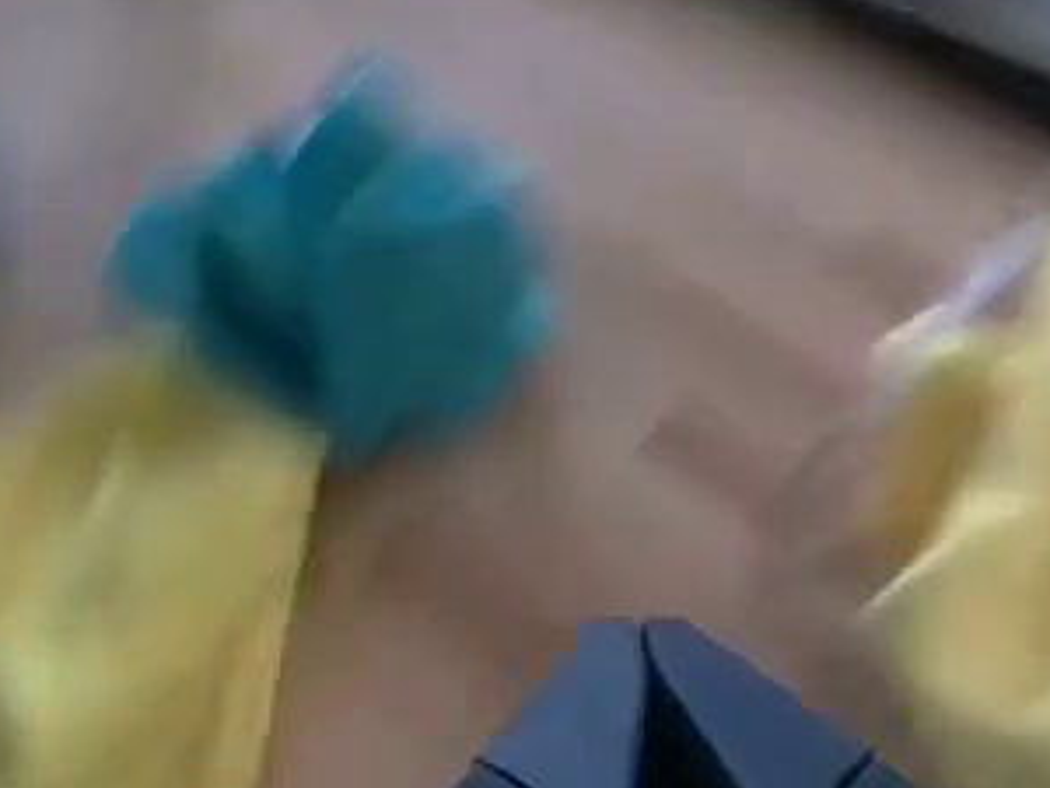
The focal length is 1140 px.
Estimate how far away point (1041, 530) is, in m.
0.244
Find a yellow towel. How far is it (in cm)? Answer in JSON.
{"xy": [36, 604], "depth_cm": 34.1}
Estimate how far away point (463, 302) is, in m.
0.343
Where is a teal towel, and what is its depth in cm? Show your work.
Position in the image: (337, 260)
Edges: (228, 161), (505, 386)
Size in the image = sqrt((505 - 228)^2 + (386 - 161)^2) = 357 px
Real size ≈ 11.7 cm
Distance from the camera = focal length * real size / size in the image = 1140 * 11.7 / 357 = 37.4 cm
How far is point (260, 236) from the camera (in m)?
0.360
